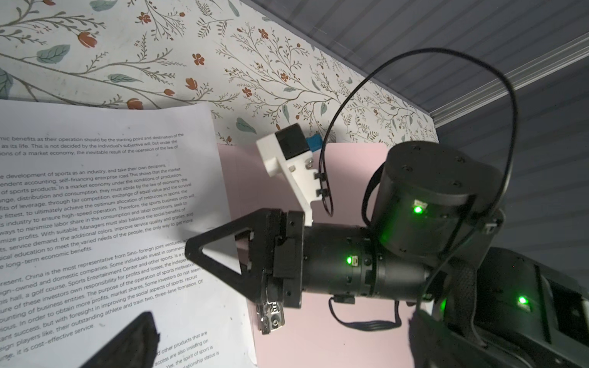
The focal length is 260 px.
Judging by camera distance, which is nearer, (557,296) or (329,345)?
(557,296)

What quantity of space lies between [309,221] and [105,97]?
0.228m

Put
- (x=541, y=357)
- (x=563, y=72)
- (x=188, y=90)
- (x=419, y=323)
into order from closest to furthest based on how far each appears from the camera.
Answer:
(x=419, y=323), (x=541, y=357), (x=188, y=90), (x=563, y=72)

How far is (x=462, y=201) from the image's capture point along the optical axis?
15.3 cm

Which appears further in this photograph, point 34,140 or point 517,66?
point 517,66

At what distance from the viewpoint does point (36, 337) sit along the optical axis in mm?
174

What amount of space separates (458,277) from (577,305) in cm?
8.0

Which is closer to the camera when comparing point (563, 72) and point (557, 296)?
point (557, 296)

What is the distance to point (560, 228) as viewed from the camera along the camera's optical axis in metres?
0.627

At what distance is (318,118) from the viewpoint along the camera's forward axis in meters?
0.453

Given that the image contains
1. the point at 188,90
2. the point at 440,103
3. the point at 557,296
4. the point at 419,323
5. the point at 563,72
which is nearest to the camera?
the point at 419,323

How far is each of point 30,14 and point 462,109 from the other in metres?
0.958

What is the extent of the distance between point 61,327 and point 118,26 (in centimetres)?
27.7

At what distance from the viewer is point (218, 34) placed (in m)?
0.362

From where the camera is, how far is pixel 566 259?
0.614m

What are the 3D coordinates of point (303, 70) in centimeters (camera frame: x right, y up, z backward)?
(1.5, 19.1, -46.4)

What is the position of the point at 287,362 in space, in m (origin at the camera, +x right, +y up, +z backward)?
(-0.008, -0.182, -0.287)

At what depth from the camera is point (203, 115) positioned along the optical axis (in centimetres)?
30.9

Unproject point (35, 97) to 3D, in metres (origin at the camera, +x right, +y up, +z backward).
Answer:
(-0.222, 0.069, -0.209)

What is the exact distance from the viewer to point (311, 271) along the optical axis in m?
0.205

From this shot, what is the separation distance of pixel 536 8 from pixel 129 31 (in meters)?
0.744

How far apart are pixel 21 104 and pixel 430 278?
34.6 centimetres

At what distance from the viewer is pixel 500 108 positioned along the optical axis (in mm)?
748
